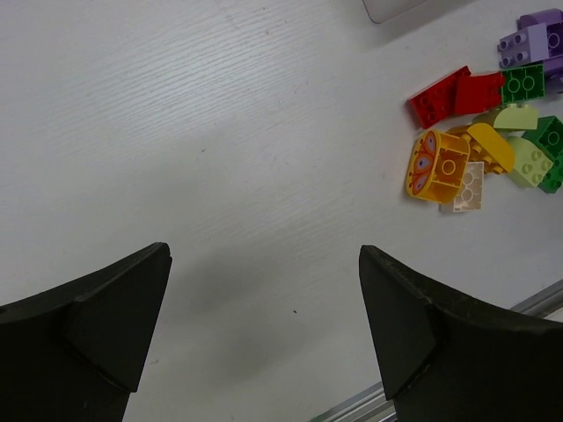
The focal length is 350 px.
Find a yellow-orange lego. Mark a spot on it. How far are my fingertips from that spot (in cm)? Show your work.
Where the fingertips would meet: at (262, 253), depth ≈ 14.9 cm
Yellow-orange lego: at (441, 156), depth ≈ 30.7 cm
Ahead = object depth − fingertip depth = 30.7 − 14.9 = 15.8 cm
Right of the fingertips ≈ 15.4 cm
Down from the fingertips ≈ -6.9 cm
Total distance = √(ahead² + right² + down²) = √(15.8² + 15.4² + (-6.9)²) = 23.1 cm
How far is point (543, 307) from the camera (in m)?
0.392
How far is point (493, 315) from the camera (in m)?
0.072
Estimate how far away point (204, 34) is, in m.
0.290
